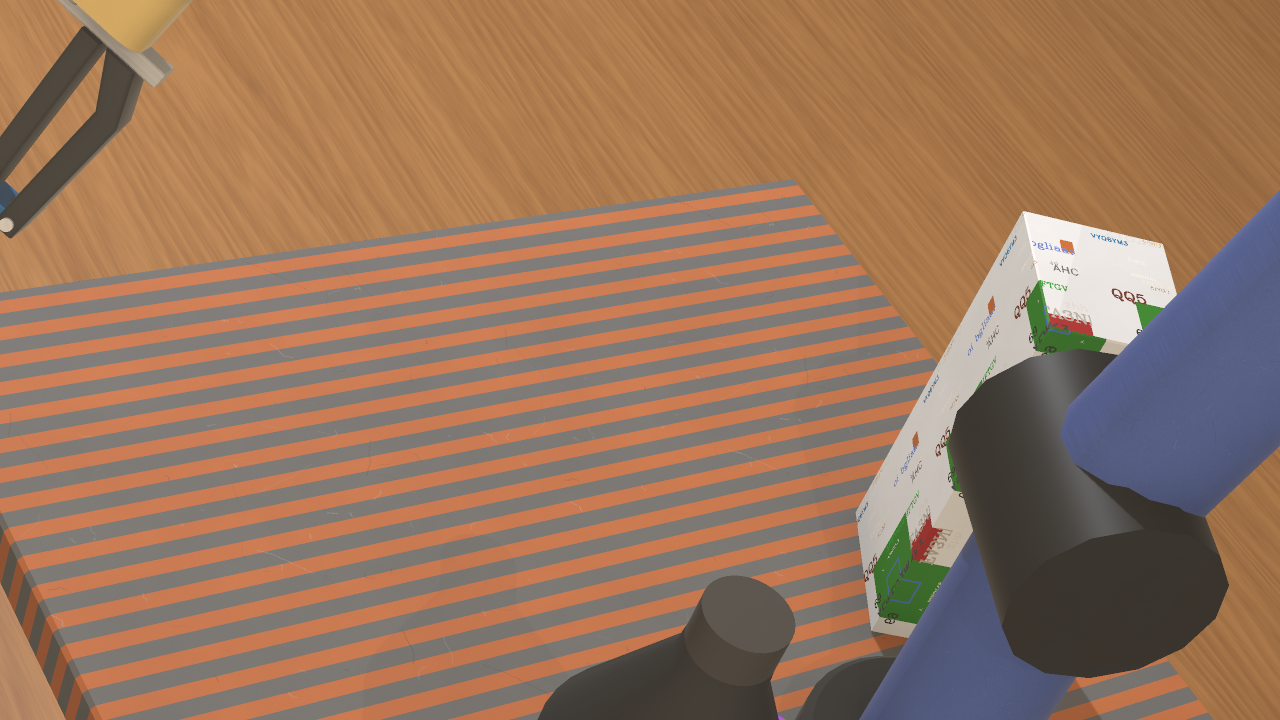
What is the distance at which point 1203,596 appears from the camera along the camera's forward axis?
101.1cm

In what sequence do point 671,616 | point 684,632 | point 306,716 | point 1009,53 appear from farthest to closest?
point 1009,53
point 671,616
point 306,716
point 684,632

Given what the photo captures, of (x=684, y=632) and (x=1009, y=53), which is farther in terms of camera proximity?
(x=1009, y=53)

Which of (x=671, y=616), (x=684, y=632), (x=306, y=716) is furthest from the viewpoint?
(x=671, y=616)

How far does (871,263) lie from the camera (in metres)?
2.681

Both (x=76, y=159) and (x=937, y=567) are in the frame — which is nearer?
(x=76, y=159)

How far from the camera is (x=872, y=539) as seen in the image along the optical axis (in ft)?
4.147

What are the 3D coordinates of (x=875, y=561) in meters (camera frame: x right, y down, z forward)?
(0.114, 0.097, 1.254)

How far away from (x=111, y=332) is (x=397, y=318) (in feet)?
0.480

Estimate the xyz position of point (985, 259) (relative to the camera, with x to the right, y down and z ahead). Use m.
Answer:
(0.366, -0.107, 2.750)

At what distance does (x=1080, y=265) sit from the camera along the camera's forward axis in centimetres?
114.6

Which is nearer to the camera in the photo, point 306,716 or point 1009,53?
point 306,716

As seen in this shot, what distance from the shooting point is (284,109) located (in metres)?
2.555

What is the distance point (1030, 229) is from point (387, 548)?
323 mm

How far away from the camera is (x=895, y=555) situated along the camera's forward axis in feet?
4.032

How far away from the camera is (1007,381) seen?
3.421 ft

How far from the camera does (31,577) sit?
110.3 centimetres

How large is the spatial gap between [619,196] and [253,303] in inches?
54.26

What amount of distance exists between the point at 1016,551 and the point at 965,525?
0.192 m

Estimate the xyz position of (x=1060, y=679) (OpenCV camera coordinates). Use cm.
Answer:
(17.3, 13.1, 106.5)

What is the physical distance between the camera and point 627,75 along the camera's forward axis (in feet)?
9.123

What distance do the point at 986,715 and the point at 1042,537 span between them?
11.8 centimetres

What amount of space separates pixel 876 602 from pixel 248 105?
1440mm
